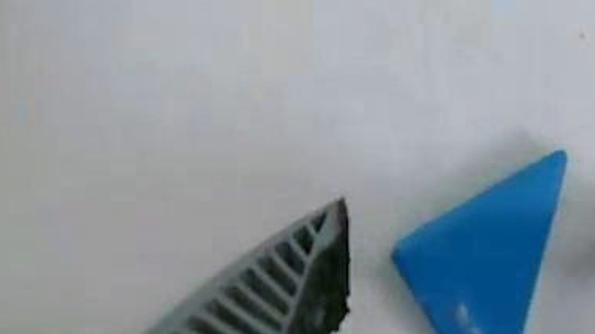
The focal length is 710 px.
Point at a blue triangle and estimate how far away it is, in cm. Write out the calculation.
Pixel: (469, 265)
Opposite edges: (393, 252), (534, 288)
Apparent size = √((534 - 393)² + (288 - 252)²) = 146 px
Real size ≈ 2.3 cm
Distance = focal length × real size / apparent size = 710 × 2.3 / 146 = 11.2 cm
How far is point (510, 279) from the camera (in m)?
0.113
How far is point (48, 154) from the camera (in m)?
0.121
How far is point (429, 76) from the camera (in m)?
0.118
